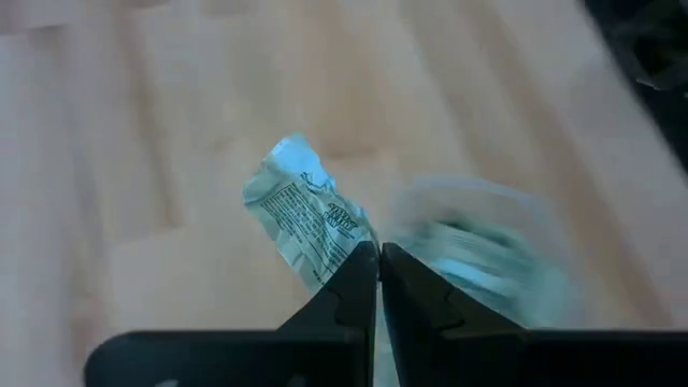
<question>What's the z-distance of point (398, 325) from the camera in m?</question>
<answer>Depth: 0.083 m.</answer>
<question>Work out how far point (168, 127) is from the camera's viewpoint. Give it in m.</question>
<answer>About 0.211 m from the camera.</answer>
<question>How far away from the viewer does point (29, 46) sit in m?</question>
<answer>The camera is 0.218 m from point (29, 46).</answer>
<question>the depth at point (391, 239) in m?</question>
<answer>Around 0.205 m.</answer>
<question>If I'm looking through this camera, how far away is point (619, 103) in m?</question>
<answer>Close to 0.247 m.</answer>
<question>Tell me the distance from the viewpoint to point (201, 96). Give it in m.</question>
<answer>Around 0.219 m.</answer>
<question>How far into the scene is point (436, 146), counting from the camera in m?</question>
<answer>About 0.224 m.</answer>
